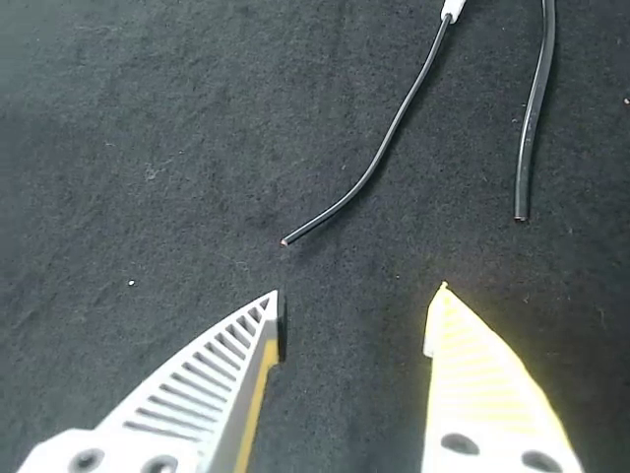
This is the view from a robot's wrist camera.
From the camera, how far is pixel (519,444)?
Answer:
About 7.4cm.
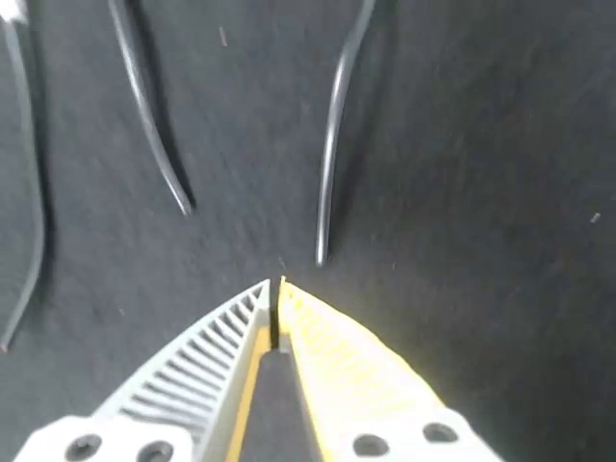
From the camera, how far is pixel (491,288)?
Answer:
About 17.0cm.
